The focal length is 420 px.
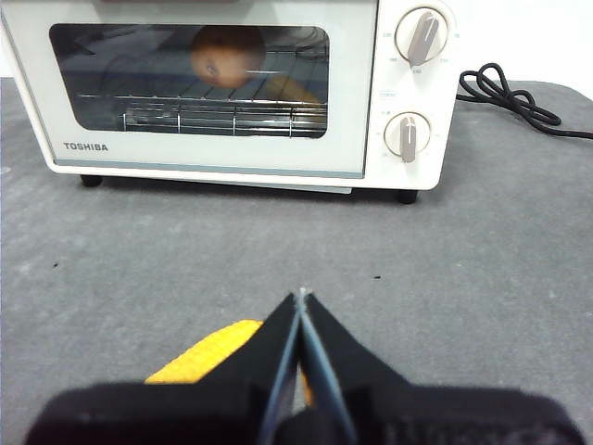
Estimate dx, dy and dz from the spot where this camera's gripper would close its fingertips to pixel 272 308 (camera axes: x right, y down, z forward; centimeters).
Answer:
(-2.1, 3.4, 15.4)

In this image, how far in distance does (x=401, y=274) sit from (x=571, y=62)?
0.641 metres

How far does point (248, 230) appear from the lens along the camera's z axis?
0.364 metres

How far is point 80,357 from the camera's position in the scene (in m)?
0.253

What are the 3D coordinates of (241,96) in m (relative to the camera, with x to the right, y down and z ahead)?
(-0.051, -0.102, 0.343)

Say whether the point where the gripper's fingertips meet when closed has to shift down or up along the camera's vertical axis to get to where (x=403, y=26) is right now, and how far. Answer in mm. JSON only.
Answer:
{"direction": "up", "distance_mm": 163}

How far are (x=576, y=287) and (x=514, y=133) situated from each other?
30.0cm

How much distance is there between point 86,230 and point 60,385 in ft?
0.524

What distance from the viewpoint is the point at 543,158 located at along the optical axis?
48.5 centimetres

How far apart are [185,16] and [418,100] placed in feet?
0.606

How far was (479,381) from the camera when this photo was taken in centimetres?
24.1

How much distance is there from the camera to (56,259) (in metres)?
0.329

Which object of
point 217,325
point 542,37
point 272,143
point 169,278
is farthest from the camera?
point 542,37

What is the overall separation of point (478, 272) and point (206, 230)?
22.5 cm

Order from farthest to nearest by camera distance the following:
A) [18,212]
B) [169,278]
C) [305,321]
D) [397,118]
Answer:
1. [18,212]
2. [397,118]
3. [169,278]
4. [305,321]

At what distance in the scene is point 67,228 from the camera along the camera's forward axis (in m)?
0.365

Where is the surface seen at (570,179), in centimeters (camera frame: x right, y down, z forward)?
(28.1, -4.4, 44.3)

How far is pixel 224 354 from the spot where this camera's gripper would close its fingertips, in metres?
0.089

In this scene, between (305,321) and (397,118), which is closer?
(305,321)

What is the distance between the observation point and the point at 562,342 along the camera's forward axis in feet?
0.866

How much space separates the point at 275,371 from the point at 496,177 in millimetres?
427

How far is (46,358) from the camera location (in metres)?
0.252

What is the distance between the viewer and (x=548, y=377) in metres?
0.243

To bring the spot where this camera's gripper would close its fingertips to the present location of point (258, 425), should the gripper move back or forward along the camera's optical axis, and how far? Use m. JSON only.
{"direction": "back", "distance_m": 0.069}

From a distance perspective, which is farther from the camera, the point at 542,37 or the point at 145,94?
the point at 542,37

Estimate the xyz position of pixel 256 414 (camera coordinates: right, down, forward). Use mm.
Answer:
(-7, 29, 64)

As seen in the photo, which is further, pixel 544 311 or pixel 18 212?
pixel 18 212
